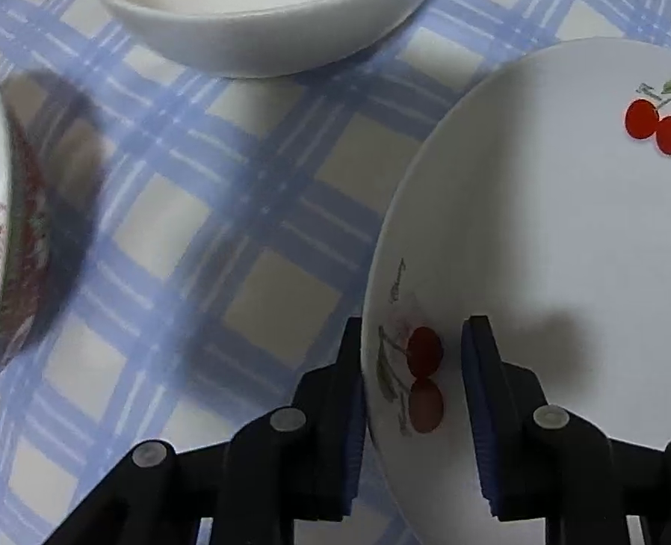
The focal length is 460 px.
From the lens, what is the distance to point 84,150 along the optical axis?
153 millimetres

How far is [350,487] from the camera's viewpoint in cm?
7.7

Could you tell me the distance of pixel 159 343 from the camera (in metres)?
0.14

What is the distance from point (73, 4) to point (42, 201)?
0.11m

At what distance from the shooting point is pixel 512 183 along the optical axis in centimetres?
13.0

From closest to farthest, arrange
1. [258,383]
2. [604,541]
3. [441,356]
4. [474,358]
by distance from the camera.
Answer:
1. [604,541]
2. [474,358]
3. [441,356]
4. [258,383]

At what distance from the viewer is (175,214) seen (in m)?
0.15

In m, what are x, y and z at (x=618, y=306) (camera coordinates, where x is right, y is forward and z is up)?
(0.091, 0.130, -0.014)

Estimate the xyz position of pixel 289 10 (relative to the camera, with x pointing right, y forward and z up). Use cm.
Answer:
(-1.3, 9.6, 6.1)

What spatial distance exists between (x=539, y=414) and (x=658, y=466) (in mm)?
26

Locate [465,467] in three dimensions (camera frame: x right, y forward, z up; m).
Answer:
(0.033, 0.113, -0.054)

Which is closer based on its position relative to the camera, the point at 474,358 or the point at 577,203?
the point at 474,358

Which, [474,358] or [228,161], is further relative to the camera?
[228,161]

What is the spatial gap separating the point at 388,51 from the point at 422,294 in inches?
3.84

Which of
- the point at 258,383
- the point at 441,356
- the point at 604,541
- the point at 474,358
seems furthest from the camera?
the point at 258,383

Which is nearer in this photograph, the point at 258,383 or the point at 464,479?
the point at 464,479

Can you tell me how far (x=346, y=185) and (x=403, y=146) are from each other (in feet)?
0.08

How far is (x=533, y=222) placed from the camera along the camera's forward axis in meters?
0.13

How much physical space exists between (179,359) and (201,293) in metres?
0.02

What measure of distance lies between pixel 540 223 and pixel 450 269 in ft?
0.12

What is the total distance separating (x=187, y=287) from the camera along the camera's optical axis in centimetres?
14.5

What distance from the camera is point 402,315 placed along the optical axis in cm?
11.3

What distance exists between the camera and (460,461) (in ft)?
0.37
